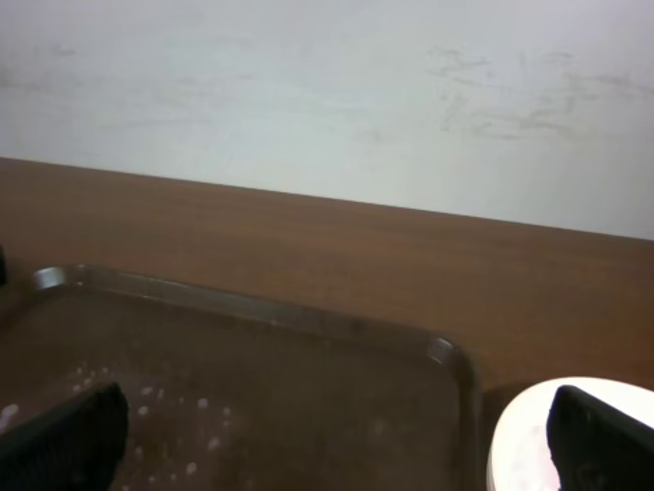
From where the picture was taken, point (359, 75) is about 56.8 cm away.
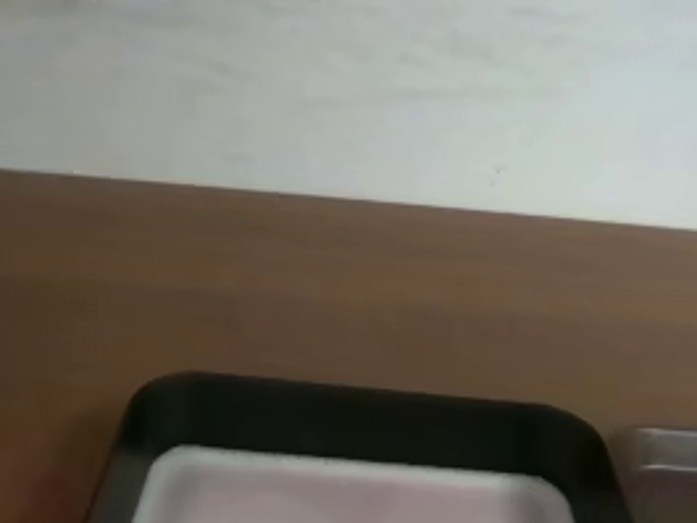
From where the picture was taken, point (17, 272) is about 48.6 cm away.
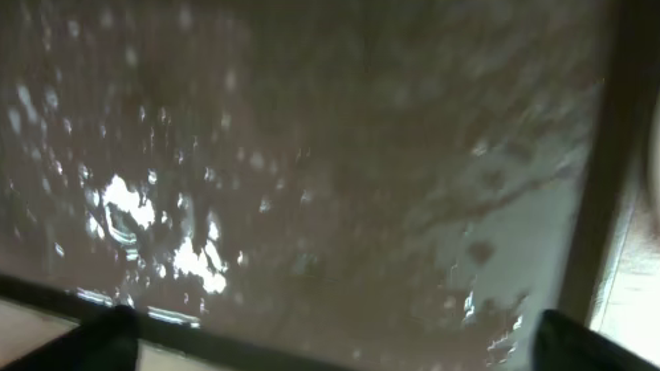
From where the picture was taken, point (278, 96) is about 19.7 cm away.
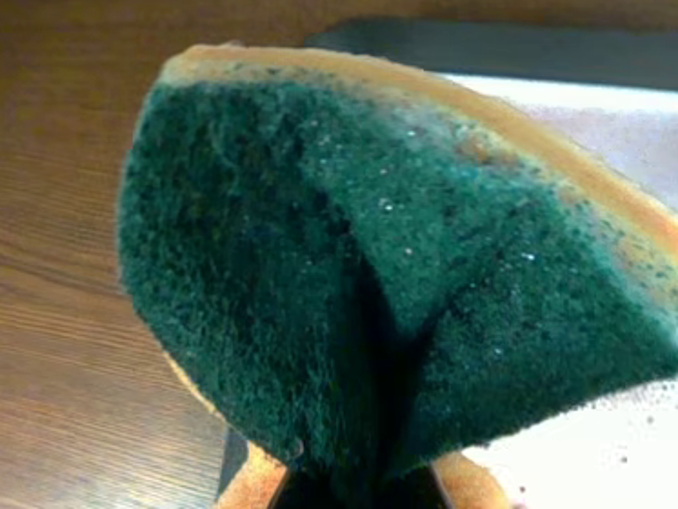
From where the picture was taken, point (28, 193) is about 31.8 cm away.
